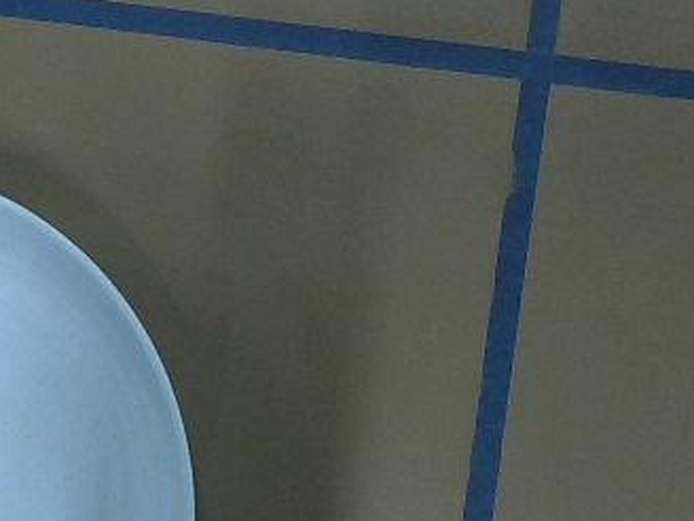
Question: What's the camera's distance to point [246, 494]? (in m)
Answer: around 0.34 meters

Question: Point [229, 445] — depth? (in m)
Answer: around 0.34 meters

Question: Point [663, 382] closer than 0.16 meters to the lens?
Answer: no

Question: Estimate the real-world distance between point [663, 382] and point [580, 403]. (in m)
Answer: around 0.03 meters

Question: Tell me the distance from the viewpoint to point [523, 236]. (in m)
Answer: around 0.34 meters

